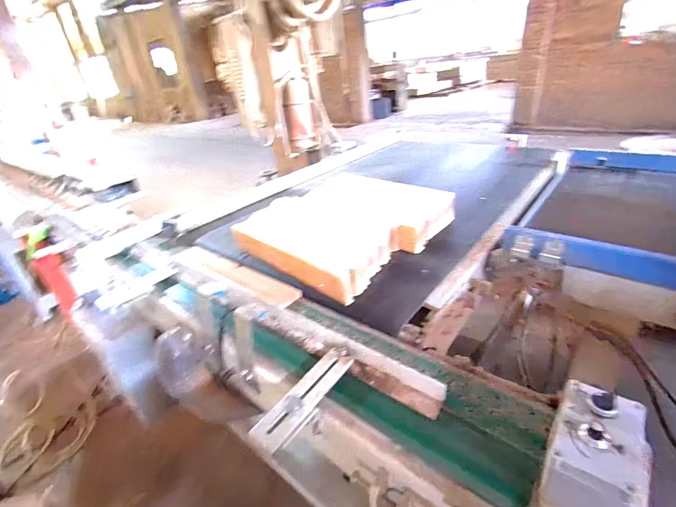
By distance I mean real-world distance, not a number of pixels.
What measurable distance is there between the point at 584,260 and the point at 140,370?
57.73 inches

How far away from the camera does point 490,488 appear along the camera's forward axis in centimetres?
43.4

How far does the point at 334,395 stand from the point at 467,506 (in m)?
0.23

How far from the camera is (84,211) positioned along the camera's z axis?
1583 millimetres

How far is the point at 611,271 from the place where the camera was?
0.78m

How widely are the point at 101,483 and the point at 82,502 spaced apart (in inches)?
2.81

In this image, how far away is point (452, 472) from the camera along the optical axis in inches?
18.38

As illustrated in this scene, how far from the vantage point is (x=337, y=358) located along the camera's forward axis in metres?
0.62

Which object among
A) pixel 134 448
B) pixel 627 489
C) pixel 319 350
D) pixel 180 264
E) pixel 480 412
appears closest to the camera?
pixel 627 489

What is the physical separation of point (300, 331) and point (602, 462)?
50.3cm

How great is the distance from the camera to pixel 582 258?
0.80 metres

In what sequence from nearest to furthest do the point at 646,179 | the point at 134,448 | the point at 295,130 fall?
the point at 646,179 < the point at 134,448 < the point at 295,130

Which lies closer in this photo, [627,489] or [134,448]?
[627,489]

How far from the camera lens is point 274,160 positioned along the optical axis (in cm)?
230.2

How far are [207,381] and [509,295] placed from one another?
140.2cm

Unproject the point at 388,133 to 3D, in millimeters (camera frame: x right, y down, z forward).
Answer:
(322, -763, 2184)

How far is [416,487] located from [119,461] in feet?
4.51

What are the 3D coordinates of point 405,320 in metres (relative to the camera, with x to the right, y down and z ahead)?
(0.139, 0.137, 0.706)

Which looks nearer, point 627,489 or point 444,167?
point 627,489

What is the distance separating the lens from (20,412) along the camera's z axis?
1747mm

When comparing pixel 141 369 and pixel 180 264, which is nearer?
pixel 180 264

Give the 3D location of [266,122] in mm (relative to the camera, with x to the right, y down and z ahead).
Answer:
(-448, -816, 2138)

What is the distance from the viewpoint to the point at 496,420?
20.27 inches
